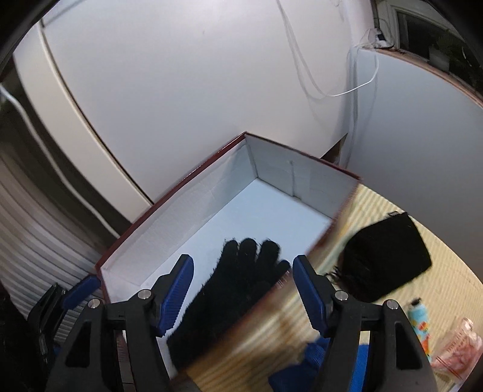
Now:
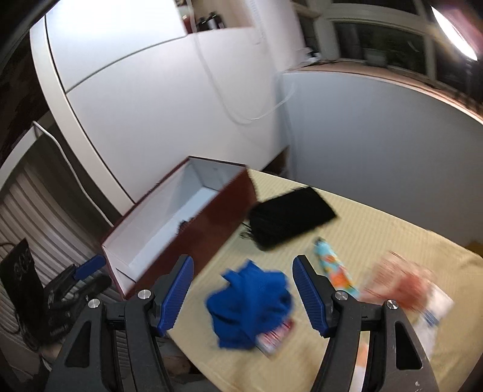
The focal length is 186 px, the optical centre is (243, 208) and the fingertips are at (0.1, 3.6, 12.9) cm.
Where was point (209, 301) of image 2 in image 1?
[273, 377]
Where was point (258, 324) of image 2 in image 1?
out of view
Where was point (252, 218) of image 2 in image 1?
[347, 258]
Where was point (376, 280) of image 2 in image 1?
[446, 347]
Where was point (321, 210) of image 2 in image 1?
[420, 255]
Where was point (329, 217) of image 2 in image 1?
[426, 266]
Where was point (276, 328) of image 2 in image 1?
out of view
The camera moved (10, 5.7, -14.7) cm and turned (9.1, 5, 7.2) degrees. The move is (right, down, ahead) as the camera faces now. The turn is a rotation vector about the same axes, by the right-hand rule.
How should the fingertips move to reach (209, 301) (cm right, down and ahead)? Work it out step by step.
In image 1: (273, 377)
Lens distortion: too large to triangulate
Depth by eye ~ 25.2 cm
Right of the camera ~ -5.1 cm
Down from the camera ~ 14.0 cm
Offset = (right, down, depth) - fingertips = (-5.1, 14.0, 25.2) - (0.1, 3.6, 12.9) = (-5.2, 10.4, 12.3) cm
Between the fingers? no
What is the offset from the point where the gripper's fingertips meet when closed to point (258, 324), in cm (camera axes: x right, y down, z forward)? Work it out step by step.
In image 1: out of view, so can't triangulate
Depth by eye ~ 19.1 cm
Right of the camera ~ 1.8 cm
Down from the camera ~ 13.9 cm
Offset = (right, down, depth) - fingertips = (1.8, 13.9, 19.1) - (0.1, 3.6, 12.9) = (1.7, 10.3, 6.2) cm
Between the fingers? no
